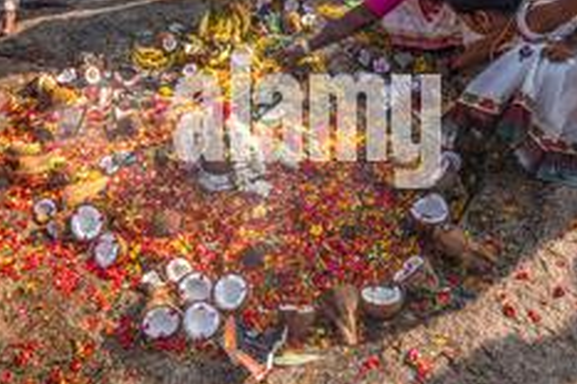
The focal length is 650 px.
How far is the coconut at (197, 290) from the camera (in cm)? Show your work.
Edges: (177, 288), (212, 288)
Real span ~ 13.3 cm
Apparent span = 212 - 177 = 35 px
Depth = focal length * real span / apparent span = 650 * 13.3 / 35 = 247.0 cm
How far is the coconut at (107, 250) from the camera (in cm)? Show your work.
Edges: (106, 232), (105, 269)
Real span ~ 14.8 cm
Apparent span = sqrt((106 - 105)**2 + (269 - 232)**2) = 37 px
Depth = focal length * real span / apparent span = 650 * 14.8 / 37 = 260.0 cm
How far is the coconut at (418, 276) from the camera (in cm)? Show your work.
Edges: (392, 279), (442, 279)
Real span ~ 18.7 cm
Apparent span = 442 - 392 = 50 px
Depth = focal length * real span / apparent span = 650 * 18.7 / 50 = 243.1 cm
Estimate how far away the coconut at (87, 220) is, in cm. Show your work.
Edges: (87, 204), (87, 242)
Real span ~ 15.8 cm
Apparent span = 242 - 204 = 38 px
Depth = focal length * real span / apparent span = 650 * 15.8 / 38 = 270.3 cm
